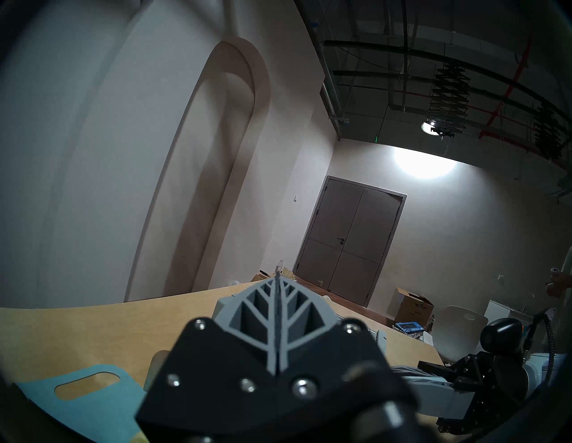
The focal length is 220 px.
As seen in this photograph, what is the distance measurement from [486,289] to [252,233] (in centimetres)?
385.1

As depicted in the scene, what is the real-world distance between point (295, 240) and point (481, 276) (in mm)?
3224

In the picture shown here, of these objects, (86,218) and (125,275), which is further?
(125,275)

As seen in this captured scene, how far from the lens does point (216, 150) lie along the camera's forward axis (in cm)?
184.0

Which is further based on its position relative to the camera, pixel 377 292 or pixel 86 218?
pixel 377 292

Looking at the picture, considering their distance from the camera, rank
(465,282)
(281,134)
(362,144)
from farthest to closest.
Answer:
(362,144) → (465,282) → (281,134)

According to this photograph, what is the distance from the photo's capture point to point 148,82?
102.9cm

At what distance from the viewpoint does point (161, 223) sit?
5.187 ft

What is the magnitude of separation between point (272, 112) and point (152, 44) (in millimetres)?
1253

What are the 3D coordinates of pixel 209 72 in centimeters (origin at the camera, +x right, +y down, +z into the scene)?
(-54.3, -112.5, 153.7)

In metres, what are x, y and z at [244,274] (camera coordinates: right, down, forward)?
(-0.401, 0.610, 2.415)

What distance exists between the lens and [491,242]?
9.912ft

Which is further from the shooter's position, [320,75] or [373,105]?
[373,105]

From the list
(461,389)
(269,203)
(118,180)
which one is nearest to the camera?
(461,389)

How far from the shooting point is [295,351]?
6.4cm

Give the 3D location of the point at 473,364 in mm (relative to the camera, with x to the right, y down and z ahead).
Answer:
(171, 129, 147)

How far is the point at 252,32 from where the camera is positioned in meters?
1.499

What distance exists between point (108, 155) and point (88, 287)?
737mm

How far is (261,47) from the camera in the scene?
64.46 inches

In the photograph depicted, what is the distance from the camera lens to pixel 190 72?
3.990 feet

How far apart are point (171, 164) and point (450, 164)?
14.254 ft

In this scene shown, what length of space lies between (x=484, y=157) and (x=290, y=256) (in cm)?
427.6

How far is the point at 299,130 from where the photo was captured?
2582mm
